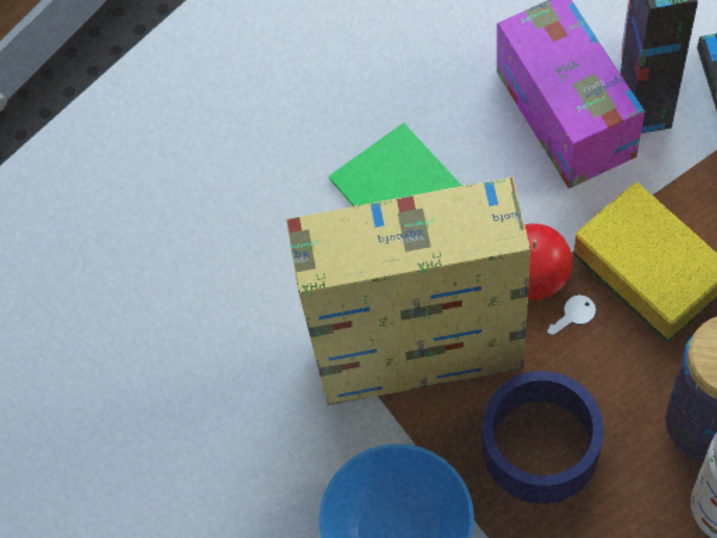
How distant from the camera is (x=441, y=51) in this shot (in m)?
1.45

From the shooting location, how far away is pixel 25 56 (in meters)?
2.25

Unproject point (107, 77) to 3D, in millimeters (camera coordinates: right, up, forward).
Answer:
(-224, 170, 1459)

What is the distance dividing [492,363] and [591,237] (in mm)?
131

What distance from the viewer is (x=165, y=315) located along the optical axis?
1.36 m

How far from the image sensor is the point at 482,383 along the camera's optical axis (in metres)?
1.31

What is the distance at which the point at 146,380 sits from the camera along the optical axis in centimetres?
133.7

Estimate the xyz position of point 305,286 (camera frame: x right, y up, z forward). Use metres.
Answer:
(-0.036, -0.012, 1.112)

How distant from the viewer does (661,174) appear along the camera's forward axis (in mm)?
1381

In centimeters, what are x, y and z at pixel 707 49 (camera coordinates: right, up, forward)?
(30.0, 18.8, 140.5)

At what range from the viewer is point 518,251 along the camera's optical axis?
1.11 m

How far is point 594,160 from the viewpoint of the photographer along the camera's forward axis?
1.35 m

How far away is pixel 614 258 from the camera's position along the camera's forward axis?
4.290 ft

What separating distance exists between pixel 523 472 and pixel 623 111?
307 mm
